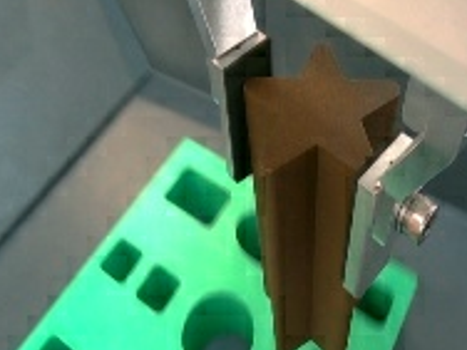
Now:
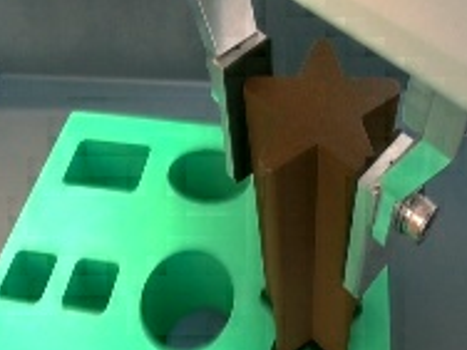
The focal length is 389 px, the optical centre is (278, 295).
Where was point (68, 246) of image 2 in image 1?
[151, 250]
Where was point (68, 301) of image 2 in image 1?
[140, 293]
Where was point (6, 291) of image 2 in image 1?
[104, 266]
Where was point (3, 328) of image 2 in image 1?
[96, 292]
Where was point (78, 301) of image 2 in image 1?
[146, 297]
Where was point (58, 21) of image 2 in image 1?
[201, 50]
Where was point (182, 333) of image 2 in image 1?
[216, 348]
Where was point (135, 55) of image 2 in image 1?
hidden
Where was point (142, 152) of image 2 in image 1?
[223, 197]
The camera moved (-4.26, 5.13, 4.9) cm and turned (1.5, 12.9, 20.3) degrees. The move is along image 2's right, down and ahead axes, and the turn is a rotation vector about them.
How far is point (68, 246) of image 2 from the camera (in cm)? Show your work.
Same point in image 1: (151, 250)
Lens distortion: small, but non-square pixels can throw off triangulation
Depth ≈ 23.1 cm
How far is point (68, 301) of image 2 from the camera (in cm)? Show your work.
Same point in image 1: (140, 293)
Lens distortion: small
With the camera's turn undone = (140, 293) rotated by (-1.5, -12.9, -20.3) degrees = (44, 374)
Parallax in y = 374 − 301 = 73 px
Pixels from centre = 374 − 295 = 79 px
Depth = (focal length × move down − pixels from centre × move ahead) / parallax = (389 × 5.13 − 79 × 4.9) / 73 = (1995.57 − 387.1) / 73 = 1608.47 / 73 = 22.0 cm
